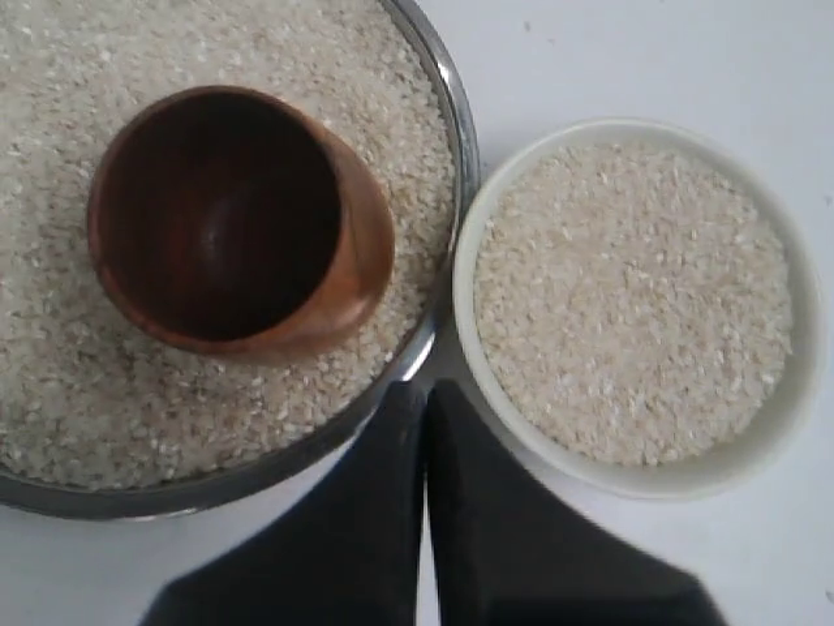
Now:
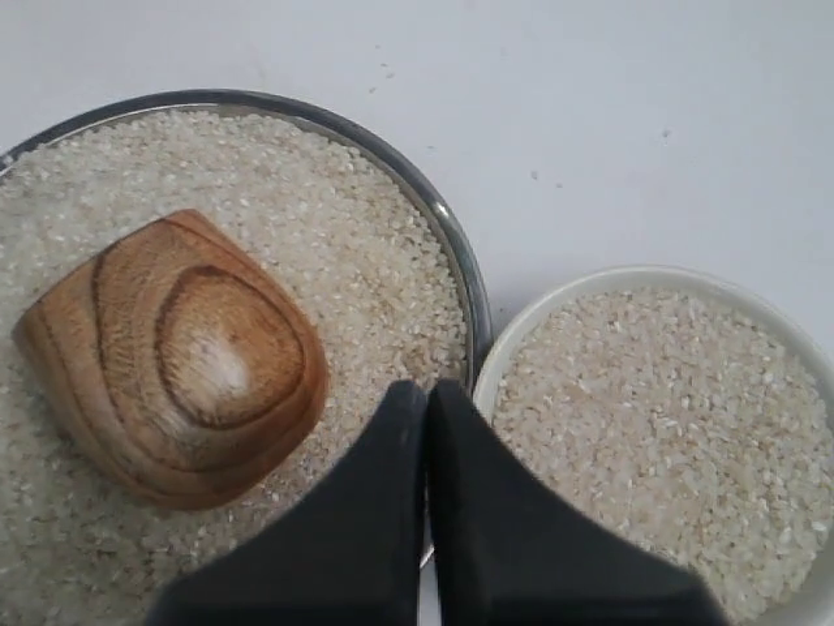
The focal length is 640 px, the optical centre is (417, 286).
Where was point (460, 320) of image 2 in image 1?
[449, 162]
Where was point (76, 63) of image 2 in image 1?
out of view
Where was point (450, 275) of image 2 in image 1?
[440, 117]
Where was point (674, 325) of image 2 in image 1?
[657, 181]
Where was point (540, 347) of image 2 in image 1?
[528, 191]
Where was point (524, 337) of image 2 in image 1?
[513, 180]
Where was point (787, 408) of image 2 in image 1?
[752, 269]
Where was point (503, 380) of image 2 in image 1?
[490, 221]
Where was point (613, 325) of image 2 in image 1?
[600, 176]
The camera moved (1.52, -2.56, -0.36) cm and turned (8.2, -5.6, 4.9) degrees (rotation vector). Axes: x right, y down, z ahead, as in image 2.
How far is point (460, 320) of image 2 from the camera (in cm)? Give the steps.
In image 1: (449, 162)
Lens distortion: small
With the camera's turn undone = (449, 162) rotated by (-8.2, 5.6, -4.9) degrees = (504, 249)
Disparity in y = 249 - 320 = -71 px
Pixels from centre = 249 - 286 = -37 px
Depth = (focal length * move down - pixels from centre * move ahead) / disparity = (640 * (-2.56) - (-37) * (-0.36)) / (-71) = (-1638.4 - 13.32) / (-71) = -1651.72 / (-71) = 23.3 cm
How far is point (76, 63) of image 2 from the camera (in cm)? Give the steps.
In image 1: out of view, so can't triangulate
Estimated depth ≈ 32.7 cm
